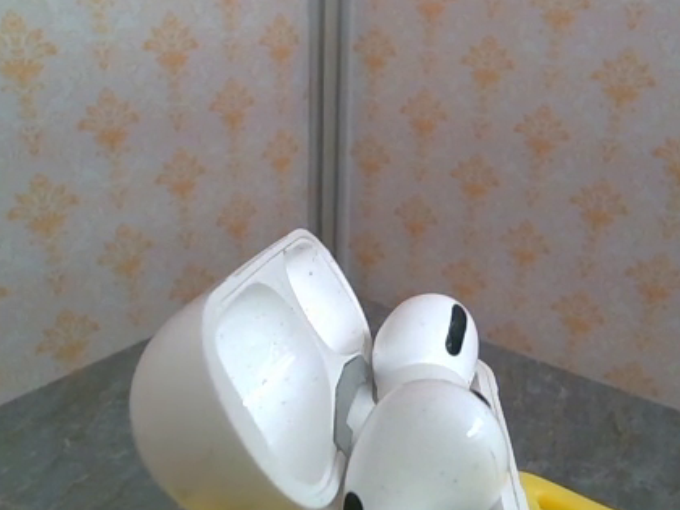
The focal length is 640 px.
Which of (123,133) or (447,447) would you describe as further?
(123,133)

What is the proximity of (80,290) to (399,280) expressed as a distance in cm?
37.5

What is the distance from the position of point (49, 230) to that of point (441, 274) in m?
0.423

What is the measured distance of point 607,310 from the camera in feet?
2.122

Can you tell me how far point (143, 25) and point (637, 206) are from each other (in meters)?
0.489

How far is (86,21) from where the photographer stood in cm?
55.0

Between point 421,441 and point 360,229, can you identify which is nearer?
point 421,441

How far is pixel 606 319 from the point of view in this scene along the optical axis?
0.650 meters

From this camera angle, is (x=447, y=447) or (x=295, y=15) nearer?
(x=447, y=447)

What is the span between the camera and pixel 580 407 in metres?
0.568

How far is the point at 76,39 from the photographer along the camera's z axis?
547mm

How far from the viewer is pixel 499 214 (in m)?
0.696

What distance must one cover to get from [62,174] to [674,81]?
541mm

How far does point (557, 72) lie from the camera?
0.613m

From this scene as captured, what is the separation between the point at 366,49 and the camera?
2.438 ft

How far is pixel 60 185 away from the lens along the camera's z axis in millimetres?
566

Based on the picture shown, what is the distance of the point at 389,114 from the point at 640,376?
40.6 cm

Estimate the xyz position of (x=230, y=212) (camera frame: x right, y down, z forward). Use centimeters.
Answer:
(-12.0, -4.6, 72.8)

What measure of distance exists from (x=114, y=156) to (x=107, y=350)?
19.0 centimetres

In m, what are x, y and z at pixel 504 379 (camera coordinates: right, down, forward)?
(0.161, 0.122, 0.608)

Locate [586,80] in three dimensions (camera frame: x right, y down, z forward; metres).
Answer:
(0.238, -0.168, 0.597)

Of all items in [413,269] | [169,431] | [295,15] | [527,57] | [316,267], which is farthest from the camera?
[413,269]

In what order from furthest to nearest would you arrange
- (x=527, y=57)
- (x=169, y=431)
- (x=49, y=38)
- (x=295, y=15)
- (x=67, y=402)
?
1. (x=295, y=15)
2. (x=527, y=57)
3. (x=67, y=402)
4. (x=49, y=38)
5. (x=169, y=431)
